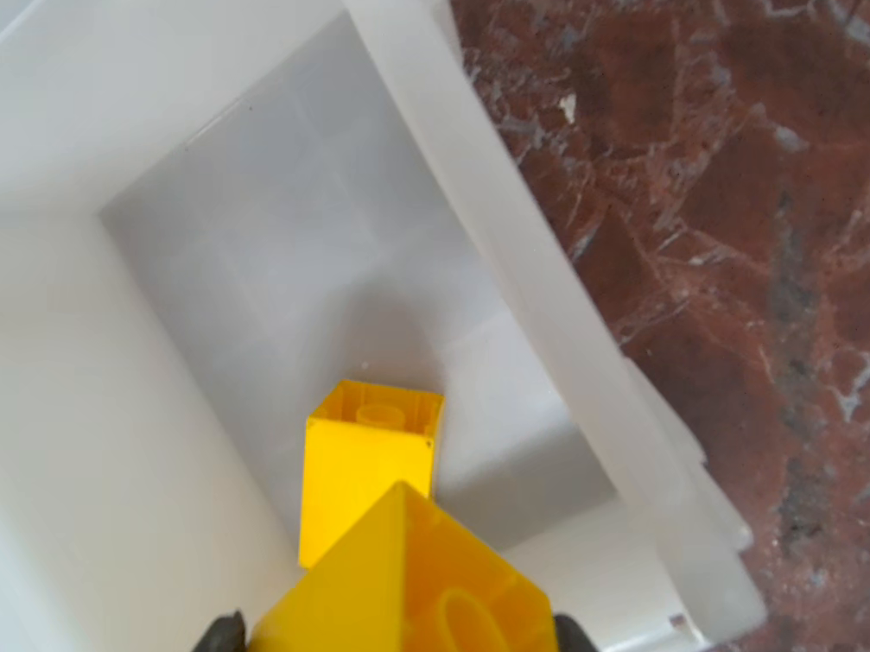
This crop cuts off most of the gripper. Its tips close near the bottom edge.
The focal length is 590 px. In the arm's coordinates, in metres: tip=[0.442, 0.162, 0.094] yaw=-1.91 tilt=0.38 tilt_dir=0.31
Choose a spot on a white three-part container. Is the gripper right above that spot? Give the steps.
White three-part container: at (167, 199)
Where the gripper would land: (428, 491)
Offset right in the image ≈ -0.083 m
Offset up in the image ≈ 0.066 m
Image right, in the arm's axes = (cos(yaw), sin(yaw)) = (cos(-1.91), sin(-1.91)) = (-0.333, -0.943)
Image up, in the arm's axes = (-sin(yaw), cos(yaw)) = (0.943, -0.333)
Move = offset right × image right + offset up × image up = -0.083 × (-0.333, -0.943) + 0.066 × (0.943, -0.333) = (0.090, 0.056) m
Target = tip + move = (0.442, 0.162) + (0.090, 0.056) = (0.532, 0.218) m
Distance to move = √(0.090² + 0.056²) = 0.106 m
Lined up (within 0.02 m)? 0.106 ≥ 0.02, so no
